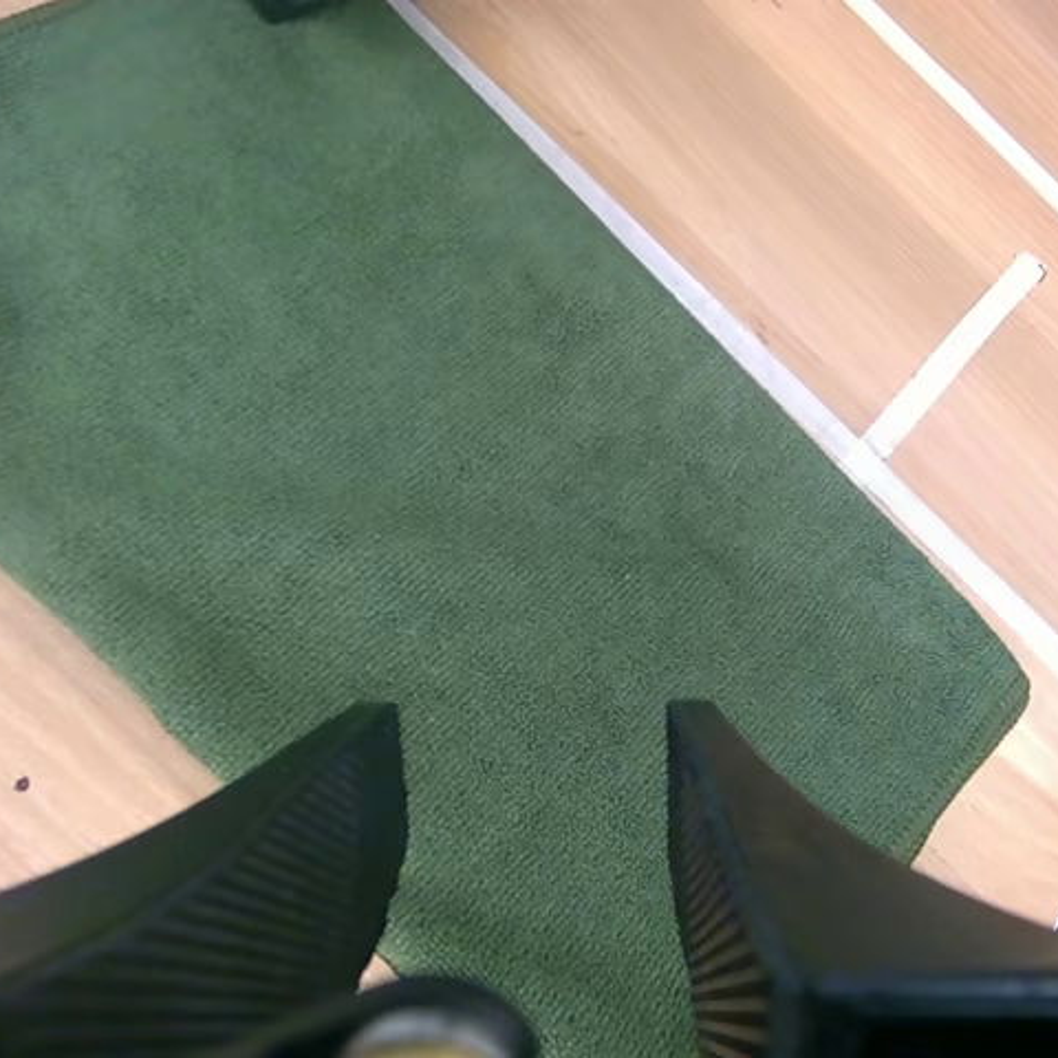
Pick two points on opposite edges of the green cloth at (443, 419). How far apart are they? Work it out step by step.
Real size ≈ 19.7 cm
Opposite edges: (153, 706), (619, 246)
Size in the image = √((619 - 153)² + (706 - 246)²) = 655 px
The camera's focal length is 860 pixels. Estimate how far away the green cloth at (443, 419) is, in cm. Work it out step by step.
Depth = focal length · real size / size in the image = 860 · 19.7 / 655 = 25.9 cm
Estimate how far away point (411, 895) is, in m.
0.221
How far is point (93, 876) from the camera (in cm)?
7.1
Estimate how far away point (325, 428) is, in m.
0.247
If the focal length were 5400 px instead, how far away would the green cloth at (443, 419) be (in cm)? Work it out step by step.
Depth = focal length · real size / size in the image = 5400 · 19.7 / 655 = 162.4 cm
